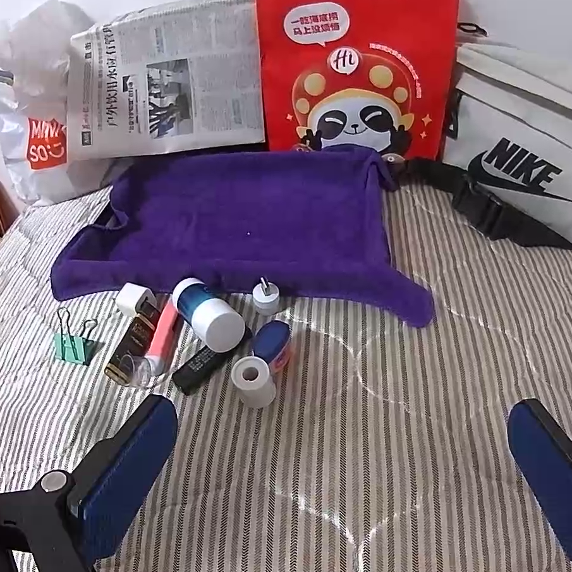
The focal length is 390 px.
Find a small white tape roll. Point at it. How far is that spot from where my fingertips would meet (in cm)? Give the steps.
Where the fingertips would meet: at (346, 394), depth ≈ 12.9 cm
Small white tape roll: at (252, 381), depth ≈ 26.8 cm
Forward = object depth − fingertip depth = 26.8 − 12.9 = 13.9 cm
Right of the fingertips ≈ -6.6 cm
Down from the fingertips ≈ 3.1 cm
Distance = √(forward² + right² + down²) = √(13.9² + (-6.6)² + 3.1²) = 15.7 cm
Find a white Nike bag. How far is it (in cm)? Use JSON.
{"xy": [568, 144], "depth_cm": 34.8}
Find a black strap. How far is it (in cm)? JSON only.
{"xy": [494, 219], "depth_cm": 40.6}
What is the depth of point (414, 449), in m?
0.26
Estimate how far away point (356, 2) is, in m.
0.35
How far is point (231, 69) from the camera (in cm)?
41.2
